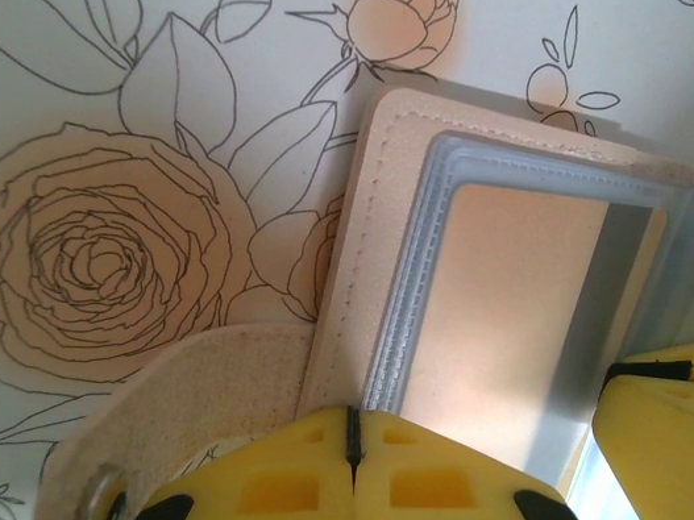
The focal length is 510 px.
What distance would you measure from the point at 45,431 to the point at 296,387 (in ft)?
0.130

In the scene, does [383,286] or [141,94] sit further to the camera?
[383,286]

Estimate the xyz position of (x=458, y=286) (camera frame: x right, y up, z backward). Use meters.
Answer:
(0.020, -0.005, -0.094)

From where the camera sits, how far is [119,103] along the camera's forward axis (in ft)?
0.217

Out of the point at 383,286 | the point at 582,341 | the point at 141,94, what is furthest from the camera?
the point at 582,341

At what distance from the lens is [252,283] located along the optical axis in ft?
0.270

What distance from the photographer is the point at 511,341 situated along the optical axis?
10.3 centimetres

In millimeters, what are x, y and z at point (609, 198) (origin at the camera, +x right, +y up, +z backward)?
(52, 12, -102)

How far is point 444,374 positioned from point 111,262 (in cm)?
6.2

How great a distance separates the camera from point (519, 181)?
9.2 centimetres

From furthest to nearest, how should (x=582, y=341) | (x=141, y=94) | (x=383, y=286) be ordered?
(x=582, y=341)
(x=383, y=286)
(x=141, y=94)

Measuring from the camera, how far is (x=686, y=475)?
3.60 inches

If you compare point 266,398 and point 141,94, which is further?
point 266,398

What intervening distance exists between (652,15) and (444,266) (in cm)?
6.3

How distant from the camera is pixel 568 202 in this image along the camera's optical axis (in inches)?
3.83

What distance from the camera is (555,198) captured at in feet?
0.315

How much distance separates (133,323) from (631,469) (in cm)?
9.9

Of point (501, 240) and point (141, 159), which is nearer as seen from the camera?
point (141, 159)

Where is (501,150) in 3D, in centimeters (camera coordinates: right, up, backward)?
(2.6, 1.9, -8.7)

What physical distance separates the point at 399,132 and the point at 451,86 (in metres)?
0.014

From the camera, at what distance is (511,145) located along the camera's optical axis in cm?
8.8

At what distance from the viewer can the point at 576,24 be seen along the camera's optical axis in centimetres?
9.0

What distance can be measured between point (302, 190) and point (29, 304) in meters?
0.042
